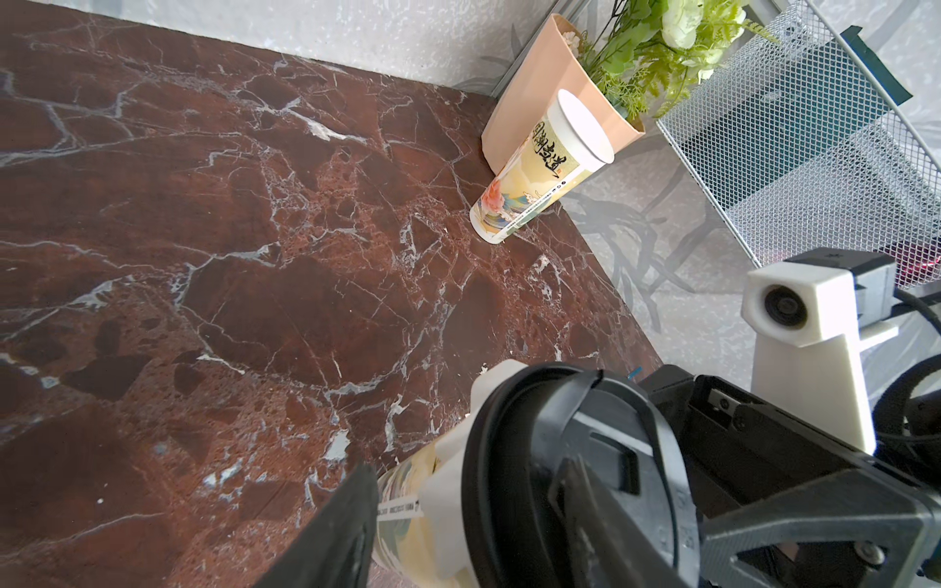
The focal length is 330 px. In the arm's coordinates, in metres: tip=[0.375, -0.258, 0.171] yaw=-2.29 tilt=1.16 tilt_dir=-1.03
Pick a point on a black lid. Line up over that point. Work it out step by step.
Black lid: at (573, 474)
Where the gripper would land: (468, 479)
Error right in the image ≈ 0.016 m
Error up in the image ≈ -0.001 m
Image right, in the arm's axes = (cos(yaw), sin(yaw)) = (cos(-2.29), sin(-2.29)) = (-0.659, -0.752)
Image up, in the arm's axes = (-sin(yaw), cos(yaw)) = (0.752, -0.659)
Move = error right × image right + error up × image up = 0.016 × (-0.659, -0.752) + (-0.001) × (0.752, -0.659) = (-0.011, -0.011) m
New position = tip + move = (0.375, -0.258) + (-0.011, -0.011) = (0.364, -0.269) m
Length of the move = √((-0.011)² + (-0.011)²) = 0.016 m
Lined up before the move (within 0.02 m)? 0.016 < 0.02, so yes
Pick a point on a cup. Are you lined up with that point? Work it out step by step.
Cup: at (566, 150)
Where the gripper would land: (468, 479)
Error right in the image ≈ 0.138 m
Error up in the image ≈ 0.289 m
Image right, in the arm's axes = (cos(yaw), sin(yaw)) = (cos(-2.29), sin(-2.29)) = (-0.659, -0.752)
Image up, in the arm's axes = (-sin(yaw), cos(yaw)) = (0.752, -0.659)
Move = error right × image right + error up × image up = 0.138 × (-0.659, -0.752) + 0.289 × (0.752, -0.659) = (0.126, -0.294) m
New position = tip + move = (0.375, -0.258) + (0.126, -0.294) = (0.501, -0.552) m
Length of the move = √(0.126² + (-0.294)²) = 0.320 m
Lined up (within 0.02 m)? 0.320 ≥ 0.02, so no
